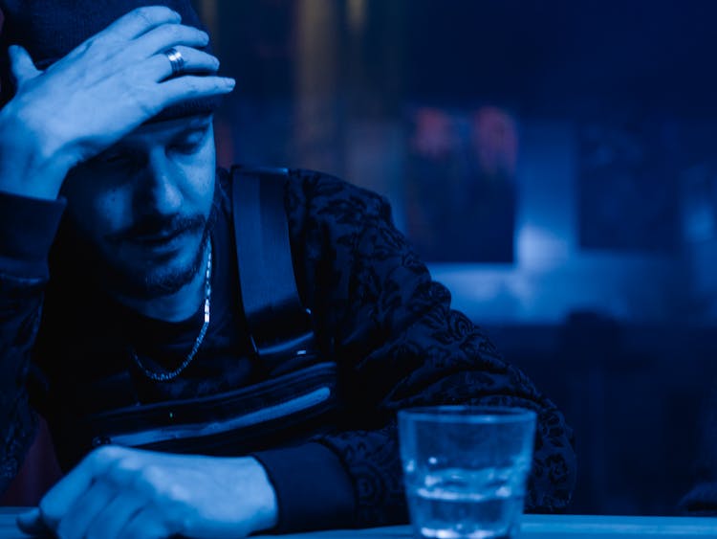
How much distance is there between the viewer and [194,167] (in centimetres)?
111

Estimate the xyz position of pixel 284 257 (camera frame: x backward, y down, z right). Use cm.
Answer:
(-122, -2, -9)

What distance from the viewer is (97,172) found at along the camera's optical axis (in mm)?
1109

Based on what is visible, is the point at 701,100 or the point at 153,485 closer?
the point at 153,485

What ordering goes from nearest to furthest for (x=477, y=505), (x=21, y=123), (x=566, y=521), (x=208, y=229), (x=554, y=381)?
(x=477, y=505)
(x=566, y=521)
(x=21, y=123)
(x=208, y=229)
(x=554, y=381)

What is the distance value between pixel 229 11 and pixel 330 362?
15.4 feet

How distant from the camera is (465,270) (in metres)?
5.93

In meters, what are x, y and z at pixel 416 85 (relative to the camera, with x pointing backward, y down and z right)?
(-5.91, -1.14, 0.36)

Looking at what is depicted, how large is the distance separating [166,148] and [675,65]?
215 inches

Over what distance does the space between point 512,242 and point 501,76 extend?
1.05 metres

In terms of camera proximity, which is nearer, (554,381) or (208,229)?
(208,229)

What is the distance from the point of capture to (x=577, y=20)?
5.59 m

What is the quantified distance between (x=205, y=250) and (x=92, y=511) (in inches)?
20.5

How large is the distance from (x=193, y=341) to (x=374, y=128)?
4.80 meters

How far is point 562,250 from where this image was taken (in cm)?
602

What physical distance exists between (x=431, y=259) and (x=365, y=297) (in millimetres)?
4698

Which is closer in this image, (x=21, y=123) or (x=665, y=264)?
(x=21, y=123)

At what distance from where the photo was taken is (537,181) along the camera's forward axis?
604cm

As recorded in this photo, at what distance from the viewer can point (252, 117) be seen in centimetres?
582

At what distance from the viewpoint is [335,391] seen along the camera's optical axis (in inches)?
48.7

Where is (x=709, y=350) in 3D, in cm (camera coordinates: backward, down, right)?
(-570, 49, 210)

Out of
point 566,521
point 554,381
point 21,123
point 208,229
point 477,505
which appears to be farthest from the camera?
point 554,381

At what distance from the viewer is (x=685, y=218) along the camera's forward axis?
6.04 meters
